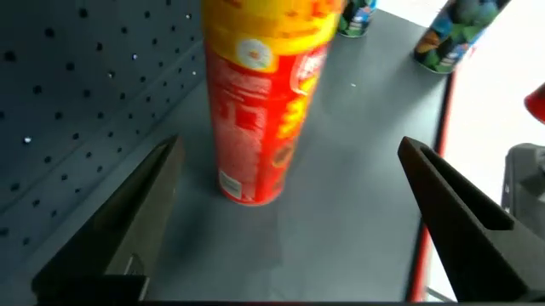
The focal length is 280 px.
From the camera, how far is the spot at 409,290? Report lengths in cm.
23.9 cm

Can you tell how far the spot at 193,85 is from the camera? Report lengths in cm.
34.5 cm

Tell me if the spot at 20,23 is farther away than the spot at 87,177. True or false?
false

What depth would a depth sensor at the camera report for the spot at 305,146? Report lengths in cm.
31.3 cm

